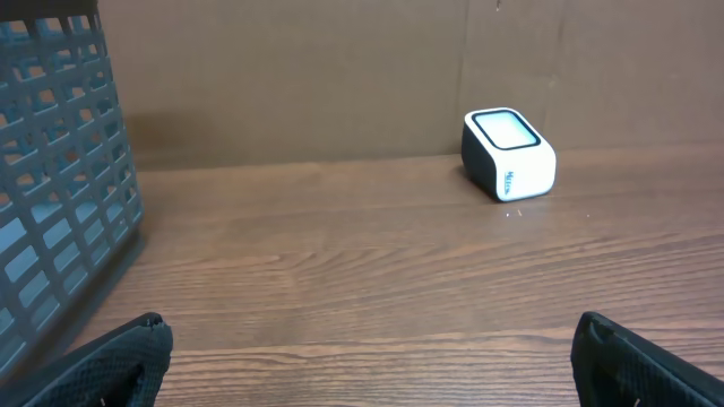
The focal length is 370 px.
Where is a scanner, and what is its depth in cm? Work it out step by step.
Position in the image: (510, 153)
Edges: (463, 159), (553, 148)
Size in the image = sqrt((553 - 463)^2 + (159 - 148)^2) = 91 px
True size ≈ 11.7 cm
Depth = focal length * true size / size in the image = 370 * 11.7 / 91 = 47.6 cm
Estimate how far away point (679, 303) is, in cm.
31.8
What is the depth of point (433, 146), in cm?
62.5
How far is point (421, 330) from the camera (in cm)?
30.6
